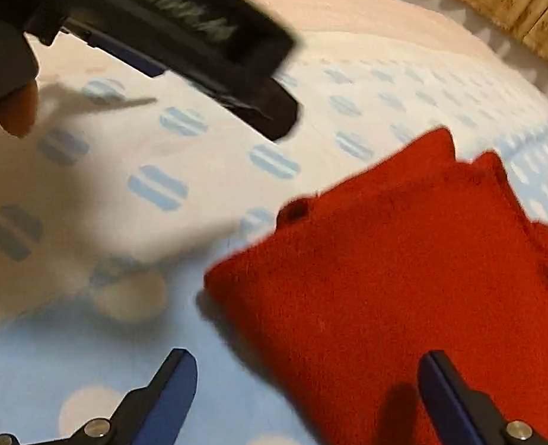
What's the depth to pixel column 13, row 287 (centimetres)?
11.2 centimetres

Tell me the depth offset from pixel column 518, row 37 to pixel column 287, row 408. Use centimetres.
-132.8 centimetres

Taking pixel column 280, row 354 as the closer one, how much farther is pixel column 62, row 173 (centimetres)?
3.1 centimetres

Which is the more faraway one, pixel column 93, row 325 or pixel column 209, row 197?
Pixel column 209, row 197

